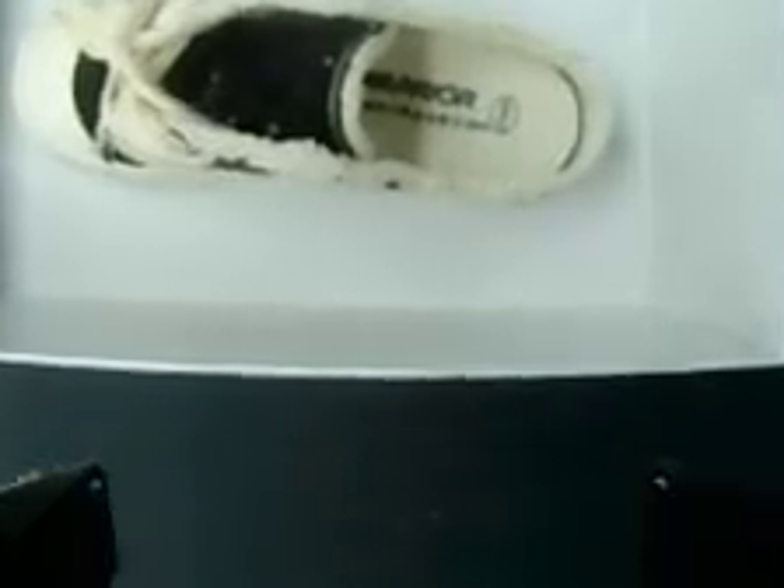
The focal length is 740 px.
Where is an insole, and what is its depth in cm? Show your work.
Location: (460, 106)
Edge pixels: (455, 178), (489, 42)
Size in pixels = √((489 - 455)² + (178 - 42)²) = 140 px
Physical size ≈ 6.3 cm
Depth = focal length × physical size / size in pixels = 740 × 6.3 / 140 = 33.3 cm
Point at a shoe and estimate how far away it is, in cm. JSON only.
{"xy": [187, 71], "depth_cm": 28.9}
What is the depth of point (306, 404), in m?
0.346
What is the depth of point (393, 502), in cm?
34.6
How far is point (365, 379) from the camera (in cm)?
34.6
